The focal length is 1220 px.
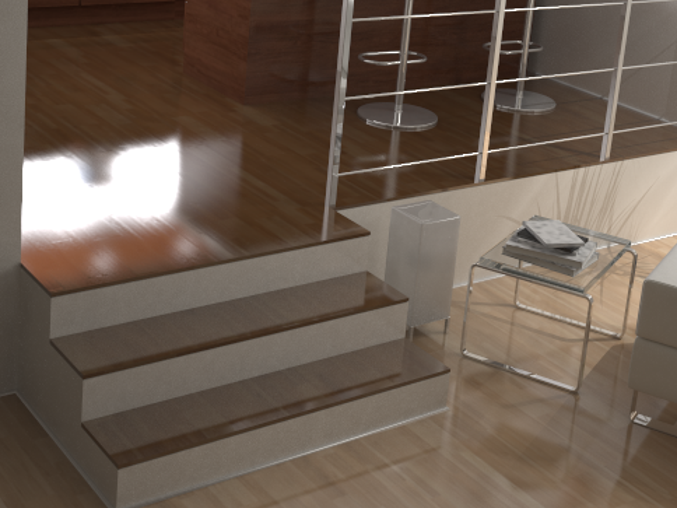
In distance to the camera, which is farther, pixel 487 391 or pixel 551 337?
pixel 551 337

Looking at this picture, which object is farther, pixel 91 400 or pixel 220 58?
pixel 220 58

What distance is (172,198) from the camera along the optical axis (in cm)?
461

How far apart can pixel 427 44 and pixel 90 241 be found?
8.86 feet

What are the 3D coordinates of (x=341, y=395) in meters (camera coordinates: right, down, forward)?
(0.01, 0.44, 3.99)

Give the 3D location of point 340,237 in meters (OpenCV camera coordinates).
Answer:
(0.01, -0.06, 4.39)

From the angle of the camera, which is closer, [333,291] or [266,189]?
[333,291]

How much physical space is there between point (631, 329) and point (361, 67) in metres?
1.99

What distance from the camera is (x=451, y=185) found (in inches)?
197

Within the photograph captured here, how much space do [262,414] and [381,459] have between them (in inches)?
16.1

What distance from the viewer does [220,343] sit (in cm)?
392

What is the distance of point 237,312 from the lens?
412 cm

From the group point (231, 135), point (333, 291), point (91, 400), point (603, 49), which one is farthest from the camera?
point (603, 49)

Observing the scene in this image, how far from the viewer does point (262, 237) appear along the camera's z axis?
4.34m

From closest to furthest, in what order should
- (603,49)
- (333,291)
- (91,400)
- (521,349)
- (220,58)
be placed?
1. (91,400)
2. (333,291)
3. (521,349)
4. (220,58)
5. (603,49)

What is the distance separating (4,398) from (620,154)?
2.92 metres

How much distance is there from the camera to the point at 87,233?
4242 millimetres

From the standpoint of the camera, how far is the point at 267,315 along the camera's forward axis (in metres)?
4.12

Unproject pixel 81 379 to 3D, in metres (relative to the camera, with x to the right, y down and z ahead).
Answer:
(-0.74, 0.35, 3.69)

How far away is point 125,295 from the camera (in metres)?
3.96

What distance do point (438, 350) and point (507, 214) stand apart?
84 cm

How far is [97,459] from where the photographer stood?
12.0ft

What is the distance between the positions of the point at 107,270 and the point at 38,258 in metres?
0.24
